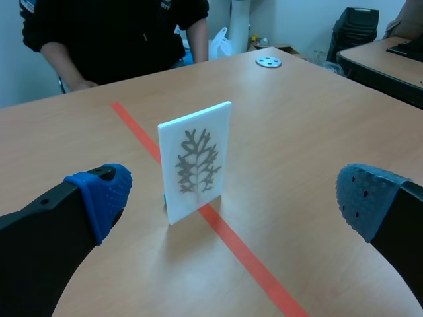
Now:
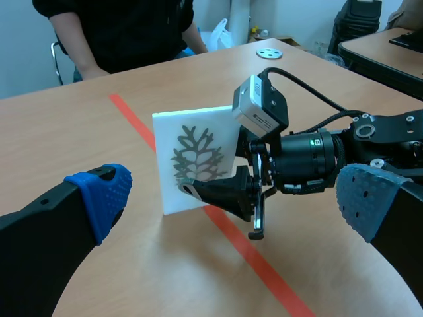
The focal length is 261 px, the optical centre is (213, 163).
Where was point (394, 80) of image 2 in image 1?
[392, 88]
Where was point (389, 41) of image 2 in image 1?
[387, 50]
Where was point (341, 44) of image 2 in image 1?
[340, 53]
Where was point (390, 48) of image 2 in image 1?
[388, 57]
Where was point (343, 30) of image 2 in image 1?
[341, 39]
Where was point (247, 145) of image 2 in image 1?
moved
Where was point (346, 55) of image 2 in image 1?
[344, 64]
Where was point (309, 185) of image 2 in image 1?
moved
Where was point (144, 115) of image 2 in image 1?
[145, 123]
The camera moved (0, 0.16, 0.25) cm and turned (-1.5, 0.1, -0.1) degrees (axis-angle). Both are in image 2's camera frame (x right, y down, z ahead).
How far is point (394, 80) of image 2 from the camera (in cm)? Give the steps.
Match in image 1: (392, 88)
Lens distortion: small
Without the rotation = (392, 88) rotated by (1.5, -0.1, 0.1) degrees = (393, 81)
Disparity in x = 393 − 394 = -1 px, too small to triangulate
Estimated depth ≈ 70.0 cm
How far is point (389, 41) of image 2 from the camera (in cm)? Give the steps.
Match in image 1: (387, 50)
Lens distortion: small
Without the rotation = (387, 50) rotated by (1.5, -0.1, 0.1) degrees = (389, 42)
Disparity in y = 42 − 41 = 1 px, too small to triangulate
Estimated depth ≈ 85.5 cm
